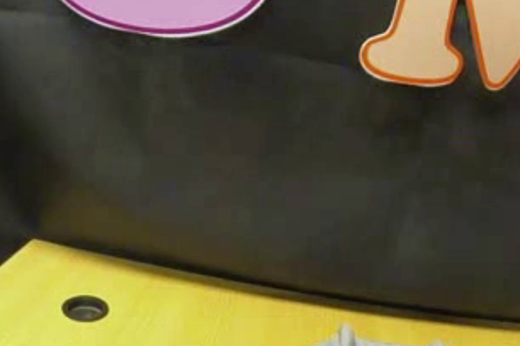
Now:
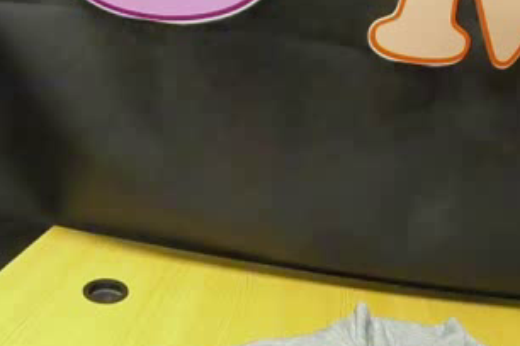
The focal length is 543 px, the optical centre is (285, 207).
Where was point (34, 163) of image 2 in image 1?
[15, 175]
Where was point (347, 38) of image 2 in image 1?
[338, 55]
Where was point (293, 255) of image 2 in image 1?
[276, 274]
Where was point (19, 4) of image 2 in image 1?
[4, 11]
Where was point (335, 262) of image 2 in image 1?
[319, 281]
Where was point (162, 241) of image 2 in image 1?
[143, 258]
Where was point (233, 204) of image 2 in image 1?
[217, 221]
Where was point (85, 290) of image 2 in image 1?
[65, 307]
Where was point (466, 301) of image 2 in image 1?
[450, 322]
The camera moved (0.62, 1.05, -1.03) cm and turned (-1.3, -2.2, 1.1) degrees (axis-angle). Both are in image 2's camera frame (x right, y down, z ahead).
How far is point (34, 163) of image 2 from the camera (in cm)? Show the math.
Match in image 1: (15, 175)
Lens distortion: too large to triangulate
Depth ≈ 62.6 cm
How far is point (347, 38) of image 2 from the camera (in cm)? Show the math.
Match in image 1: (338, 55)
Lens distortion: too large to triangulate
Depth ≈ 53.2 cm
